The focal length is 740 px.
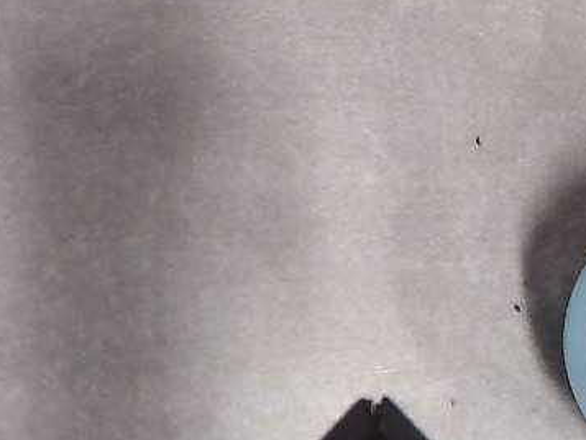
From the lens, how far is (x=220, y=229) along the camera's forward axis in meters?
0.277

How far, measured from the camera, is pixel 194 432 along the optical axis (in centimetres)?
25.9

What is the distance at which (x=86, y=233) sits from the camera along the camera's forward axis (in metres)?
0.267

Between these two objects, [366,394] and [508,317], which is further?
[508,317]

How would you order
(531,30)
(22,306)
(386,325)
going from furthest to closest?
1. (531,30)
2. (386,325)
3. (22,306)

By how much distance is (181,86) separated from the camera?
286 mm

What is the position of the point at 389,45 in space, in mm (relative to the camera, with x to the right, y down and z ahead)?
(40, -72, 310)

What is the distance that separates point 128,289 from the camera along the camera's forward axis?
0.871ft

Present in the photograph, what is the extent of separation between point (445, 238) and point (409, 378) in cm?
5.9

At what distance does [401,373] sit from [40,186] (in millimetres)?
145

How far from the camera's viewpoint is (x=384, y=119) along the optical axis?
11.91 inches

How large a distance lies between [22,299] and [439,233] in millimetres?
155

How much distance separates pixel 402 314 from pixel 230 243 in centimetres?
7.2

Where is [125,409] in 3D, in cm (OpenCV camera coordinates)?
(-5.6, 6.4, 25.6)

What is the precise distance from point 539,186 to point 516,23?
0.241 ft

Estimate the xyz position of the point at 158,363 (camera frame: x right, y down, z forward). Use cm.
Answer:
(-4.6, 5.0, 26.2)

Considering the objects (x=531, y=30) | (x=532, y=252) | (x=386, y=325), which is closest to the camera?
(x=386, y=325)

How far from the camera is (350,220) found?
0.290 metres

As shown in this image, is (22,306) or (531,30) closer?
(22,306)

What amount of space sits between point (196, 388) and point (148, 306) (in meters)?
0.033

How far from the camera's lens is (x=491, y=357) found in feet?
0.955

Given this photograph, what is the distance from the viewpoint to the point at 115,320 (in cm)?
26.2

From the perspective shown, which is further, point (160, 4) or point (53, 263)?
point (160, 4)
